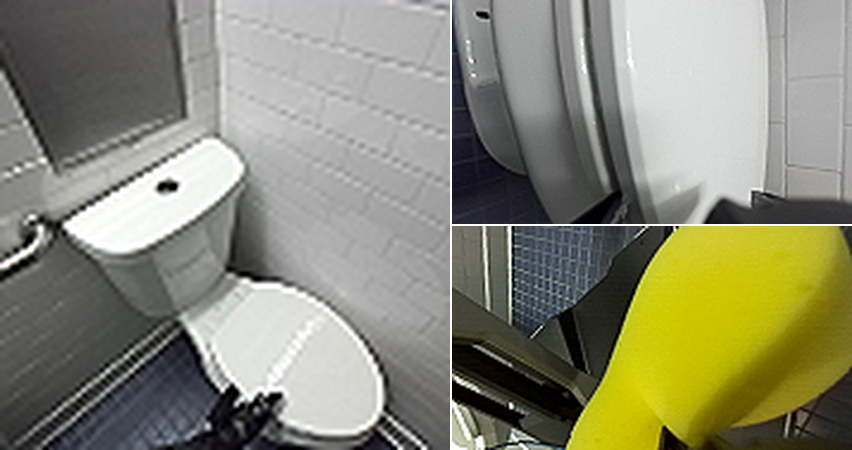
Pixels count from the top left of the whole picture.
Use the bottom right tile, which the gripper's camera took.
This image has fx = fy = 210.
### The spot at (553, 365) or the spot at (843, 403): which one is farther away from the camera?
The spot at (843, 403)

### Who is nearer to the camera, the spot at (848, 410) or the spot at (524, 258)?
The spot at (848, 410)

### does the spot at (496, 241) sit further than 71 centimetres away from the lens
Yes

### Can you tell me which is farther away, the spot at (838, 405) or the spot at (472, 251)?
The spot at (472, 251)

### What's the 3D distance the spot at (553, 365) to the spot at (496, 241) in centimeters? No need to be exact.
Around 102 centimetres

